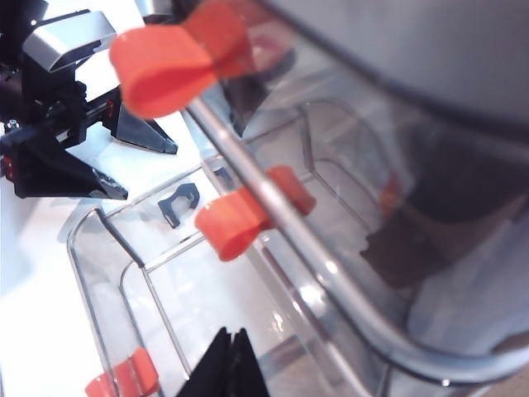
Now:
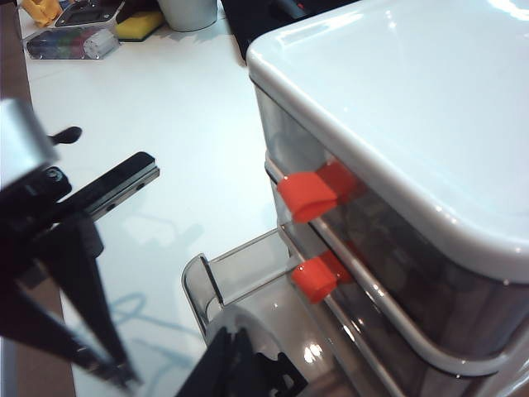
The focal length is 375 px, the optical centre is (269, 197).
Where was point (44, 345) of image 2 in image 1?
out of view
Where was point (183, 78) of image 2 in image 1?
[128, 12]
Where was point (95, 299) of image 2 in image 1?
out of view
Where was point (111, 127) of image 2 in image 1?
hidden
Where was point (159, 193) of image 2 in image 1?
[100, 144]
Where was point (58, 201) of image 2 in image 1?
out of view
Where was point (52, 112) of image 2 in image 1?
out of view
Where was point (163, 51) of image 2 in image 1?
out of view
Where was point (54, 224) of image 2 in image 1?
out of view
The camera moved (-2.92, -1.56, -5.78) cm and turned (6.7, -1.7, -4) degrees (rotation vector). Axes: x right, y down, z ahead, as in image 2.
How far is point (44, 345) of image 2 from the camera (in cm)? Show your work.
Match in image 1: out of view, so can't triangulate
Depth by eye: about 16.9 cm
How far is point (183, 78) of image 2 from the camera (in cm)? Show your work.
Match in image 1: (128, 12)
Lens distortion: small
Corrected for the turn = (128, 12) rotated by (-6.7, 1.7, 4) degrees = (158, 57)
Parallax in x = 158 - 183 = -25 px
Pixels from centre = 158 - 269 = -111 px
Depth = (focal length * move right - pixels from centre * move ahead) / parallax = (375 * (-2.92) - (-111) * (-5.78)) / (-25) = (-1095 - 641.58) / (-25) = -1736.58 / (-25) = 69.5 cm
